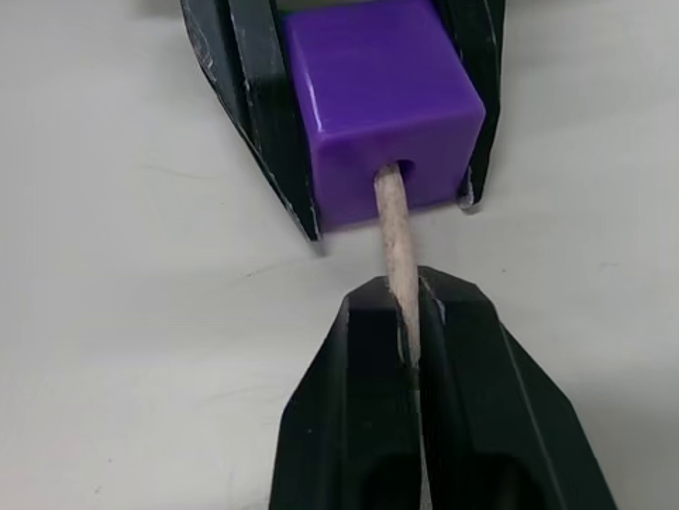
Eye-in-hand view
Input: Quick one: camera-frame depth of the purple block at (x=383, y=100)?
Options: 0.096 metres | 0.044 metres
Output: 0.096 metres
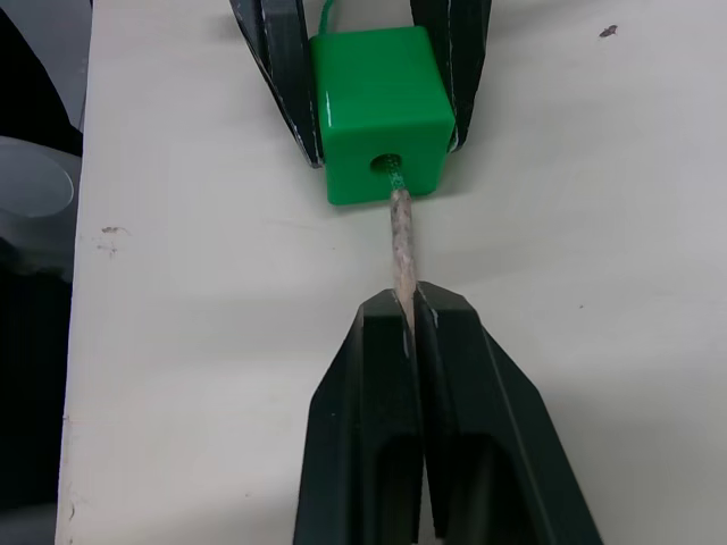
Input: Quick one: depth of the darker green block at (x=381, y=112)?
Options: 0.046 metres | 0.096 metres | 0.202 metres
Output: 0.096 metres
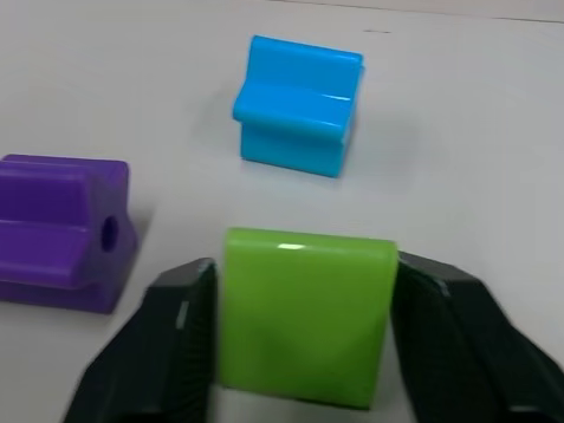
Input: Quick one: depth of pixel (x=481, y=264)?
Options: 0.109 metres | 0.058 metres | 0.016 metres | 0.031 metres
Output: 0.109 metres
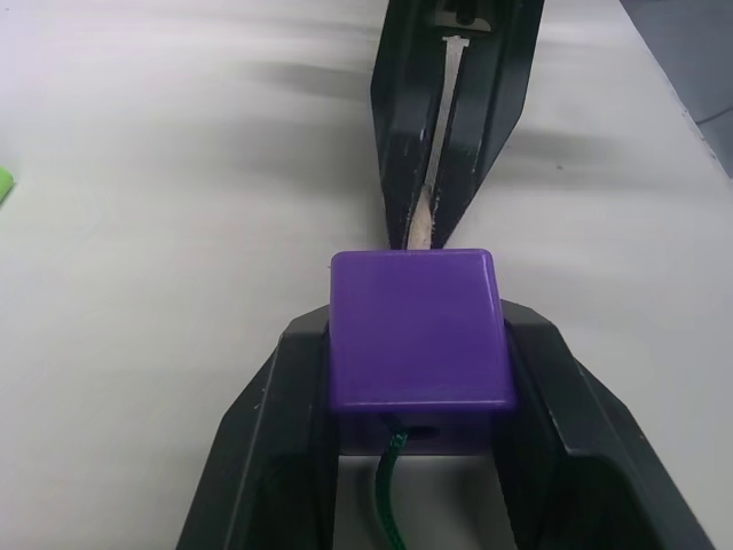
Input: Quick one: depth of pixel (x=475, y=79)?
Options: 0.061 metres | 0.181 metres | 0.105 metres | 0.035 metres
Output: 0.105 metres
